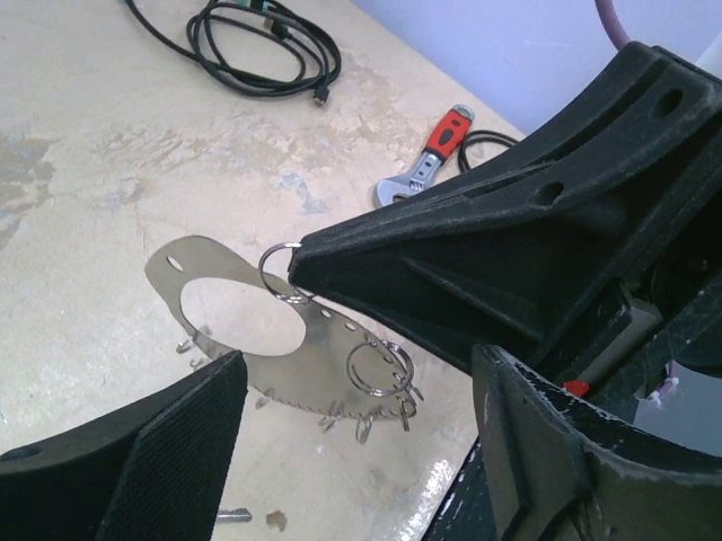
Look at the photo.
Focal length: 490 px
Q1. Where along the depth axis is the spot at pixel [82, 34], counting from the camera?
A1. Approximately 50.4 centimeters

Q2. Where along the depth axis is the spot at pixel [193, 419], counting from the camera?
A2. Approximately 10.8 centimeters

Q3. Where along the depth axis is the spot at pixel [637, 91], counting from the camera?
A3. Approximately 12.0 centimeters

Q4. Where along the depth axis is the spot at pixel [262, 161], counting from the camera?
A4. Approximately 48.7 centimeters

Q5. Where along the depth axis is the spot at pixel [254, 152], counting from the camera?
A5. Approximately 49.0 centimeters

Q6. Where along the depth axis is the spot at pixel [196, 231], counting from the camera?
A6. Approximately 42.0 centimeters

